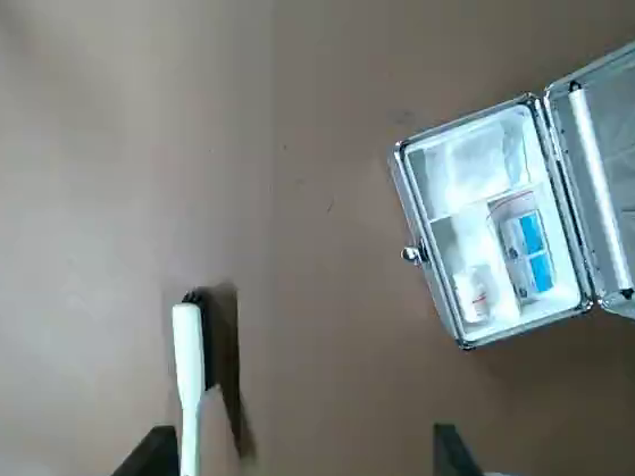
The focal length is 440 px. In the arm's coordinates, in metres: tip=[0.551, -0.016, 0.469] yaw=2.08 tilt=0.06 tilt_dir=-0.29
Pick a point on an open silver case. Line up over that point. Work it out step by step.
Open silver case: pixel (503, 216)
Spot straight below the gripper: (342, 260)
Offset right in the picture ~ 0.188 m
Offset up in the picture ~ 0.064 m
Picture right, in the arm's axes = (cos(yaw), sin(yaw)) = (cos(2.08), sin(2.08)) = (-0.487, 0.873)
Picture up, in the arm's axes = (-sin(yaw), cos(yaw)) = (-0.873, -0.487)
Move = offset right * picture right + offset up * picture up = 0.188 * (-0.487, 0.873) + 0.064 * (-0.873, -0.487) = (-0.147, 0.133) m
New position = tip + move = (0.551, -0.016) + (-0.147, 0.133) = (0.404, 0.117) m
Length of the move = sqrt((-0.147)**2 + 0.133**2) = 0.198 m
Lined up already (within 0.02 m)? 0.198 >= 0.02, so no
